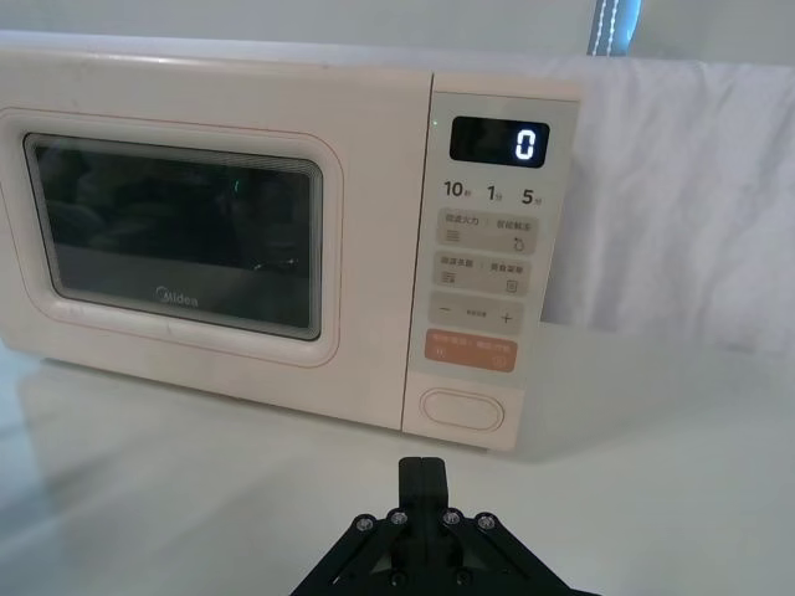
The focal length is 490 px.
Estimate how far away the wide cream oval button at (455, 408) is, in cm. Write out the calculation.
Real span ≈ 5.7 cm
Edge pixels: (421, 403), (503, 416)
Span in the image = sqrt((503 - 421)^2 + (416 - 403)^2) = 83 px
Depth = focal length * real span / span in the image = 490 * 5.7 / 83 = 33.7 cm
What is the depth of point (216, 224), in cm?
33.3
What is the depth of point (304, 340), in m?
0.35
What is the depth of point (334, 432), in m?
0.37
